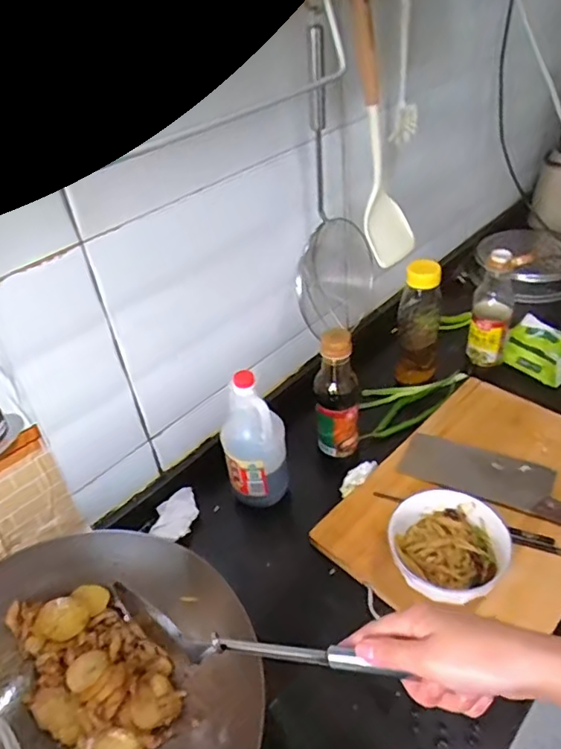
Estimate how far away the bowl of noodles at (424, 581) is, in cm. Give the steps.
Opposite edges: (388, 545), (512, 545)
True size ≈ 14.9 cm
Size in pixels = 512 - 388 = 124 px
Focal length ≈ 560 px
Distance = focal length × true size / size in pixels = 560 × 14.9 / 124 = 67.3 cm
